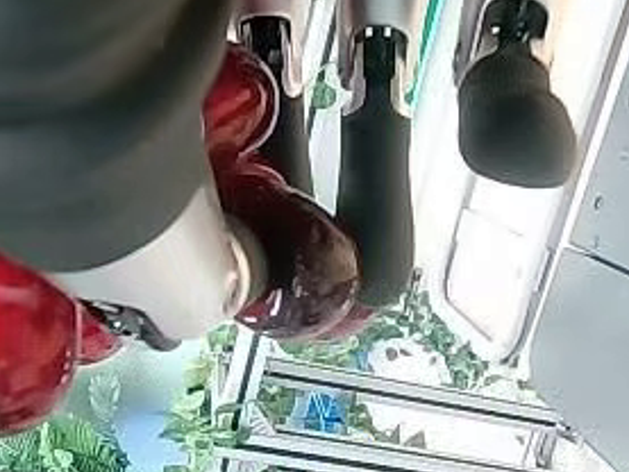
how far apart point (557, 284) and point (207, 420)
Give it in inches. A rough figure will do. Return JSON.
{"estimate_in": 18}
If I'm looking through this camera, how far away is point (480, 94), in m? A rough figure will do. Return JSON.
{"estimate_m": 0.14}
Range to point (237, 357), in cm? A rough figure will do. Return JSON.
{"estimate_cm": 91}
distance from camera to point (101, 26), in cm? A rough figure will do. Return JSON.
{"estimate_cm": 5}
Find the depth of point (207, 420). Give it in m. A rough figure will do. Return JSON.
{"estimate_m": 0.92}
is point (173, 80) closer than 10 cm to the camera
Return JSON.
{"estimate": true}
